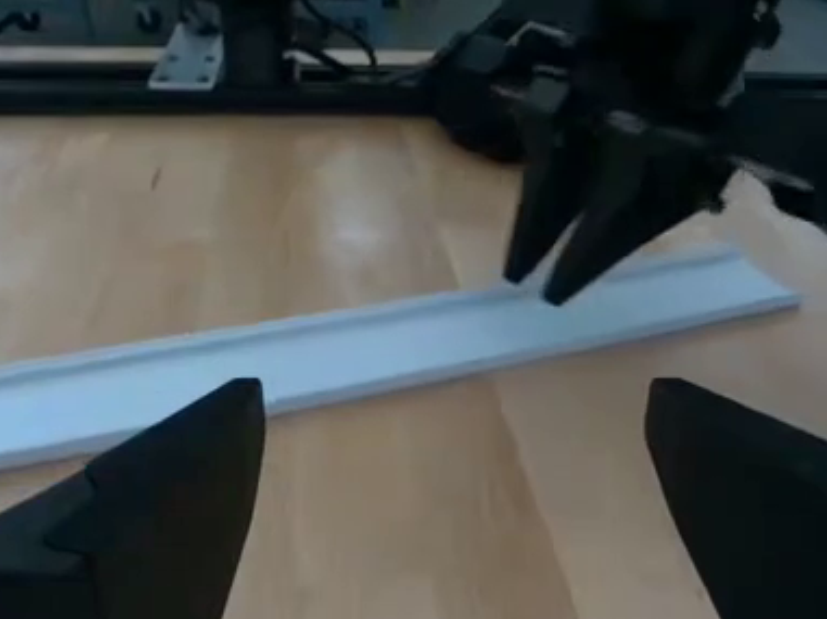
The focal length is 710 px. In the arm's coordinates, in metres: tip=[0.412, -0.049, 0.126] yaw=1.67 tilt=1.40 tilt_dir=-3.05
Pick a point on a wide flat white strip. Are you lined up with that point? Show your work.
Wide flat white strip: pixel (352, 346)
Going straight down, the gripper lands: below the image
Gap right in the image ≈ -0.027 m
Gap up in the image ≈ 0.180 m
Image right, in the arm's axes = (cos(yaw), sin(yaw)) = (cos(1.67), sin(1.67)) = (-0.099, 0.995)
Image up, in the arm's axes = (-sin(yaw), cos(yaw)) = (-0.995, -0.099)
Move = gap right · image right + gap up · image up = -0.027 · (-0.099, 0.995) + 0.180 · (-0.995, -0.099) = (-0.176, -0.045) m
New position = tip + move = (0.412, -0.049) + (-0.176, -0.045) = (0.236, -0.094) m
Length of the move = √((-0.176)² + (-0.045)²) = 0.182 m
Lined up (within 0.02 m)? 0.182 ≥ 0.02, so no
